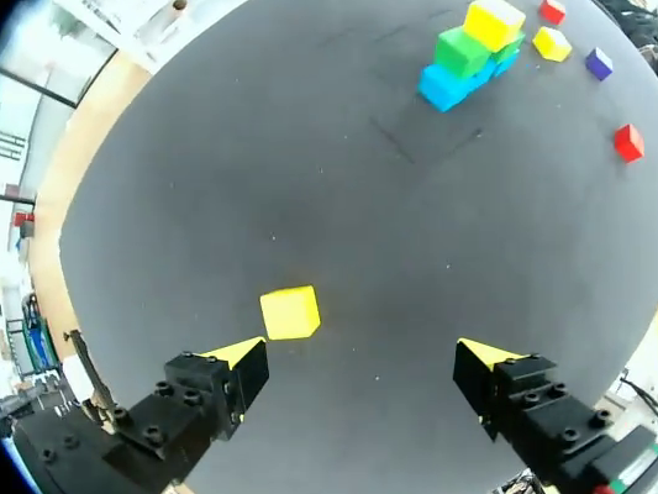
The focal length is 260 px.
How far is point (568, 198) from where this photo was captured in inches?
5.93

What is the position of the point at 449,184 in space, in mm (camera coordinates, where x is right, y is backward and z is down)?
(88, -173, -46)

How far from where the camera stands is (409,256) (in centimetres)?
17.6

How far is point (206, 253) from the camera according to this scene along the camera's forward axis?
20.5cm

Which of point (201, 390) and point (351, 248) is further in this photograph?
point (351, 248)

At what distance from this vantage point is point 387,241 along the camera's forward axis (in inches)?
7.06

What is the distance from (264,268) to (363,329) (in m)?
0.086

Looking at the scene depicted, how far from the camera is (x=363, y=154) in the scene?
18.5cm

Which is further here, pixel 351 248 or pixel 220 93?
pixel 220 93

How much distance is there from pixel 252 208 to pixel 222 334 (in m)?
0.108

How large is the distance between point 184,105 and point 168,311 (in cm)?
21.3

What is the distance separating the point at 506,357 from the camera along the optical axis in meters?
0.071

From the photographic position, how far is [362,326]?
0.180 metres

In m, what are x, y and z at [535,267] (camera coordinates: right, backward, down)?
(0.161, -0.157, 0.016)

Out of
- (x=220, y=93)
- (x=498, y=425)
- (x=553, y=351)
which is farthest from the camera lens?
(x=220, y=93)

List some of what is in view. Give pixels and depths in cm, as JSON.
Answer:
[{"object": "loose yellow cube", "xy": [290, 314], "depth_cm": 15.9}]

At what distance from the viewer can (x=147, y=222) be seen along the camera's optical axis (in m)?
0.221

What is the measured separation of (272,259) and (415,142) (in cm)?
14.1
